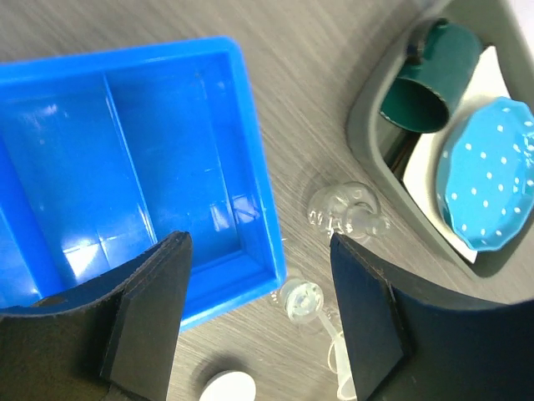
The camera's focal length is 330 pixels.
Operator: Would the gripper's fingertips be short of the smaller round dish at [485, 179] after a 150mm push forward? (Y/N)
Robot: Y.
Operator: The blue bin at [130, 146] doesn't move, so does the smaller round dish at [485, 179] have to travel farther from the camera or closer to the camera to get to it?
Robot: Closer.
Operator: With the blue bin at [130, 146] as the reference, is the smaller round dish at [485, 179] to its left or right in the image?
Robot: Right.
